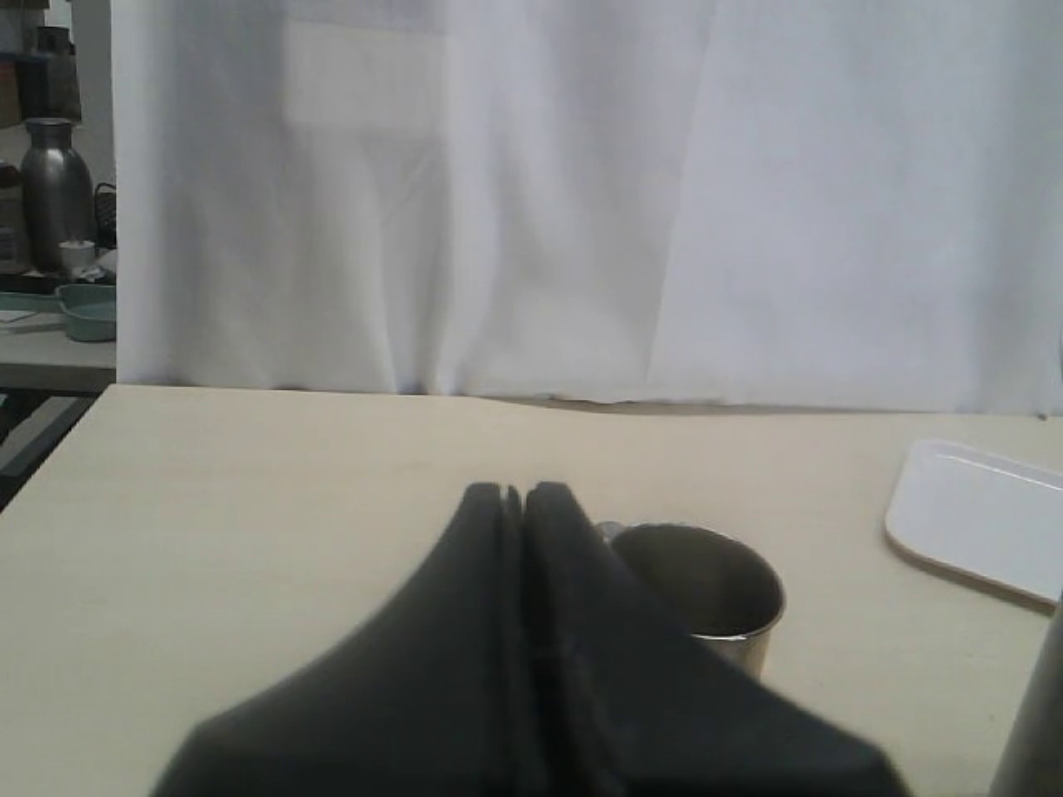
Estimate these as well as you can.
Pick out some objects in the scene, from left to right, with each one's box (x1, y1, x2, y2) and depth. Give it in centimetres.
1. gray metal thermos: [22, 118, 96, 272], 99.7 cm
2. white curtain: [113, 0, 1063, 412], 68.2 cm
3. stainless steel cup: [598, 523, 786, 677], 40.5 cm
4. white tray: [885, 440, 1063, 603], 60.6 cm

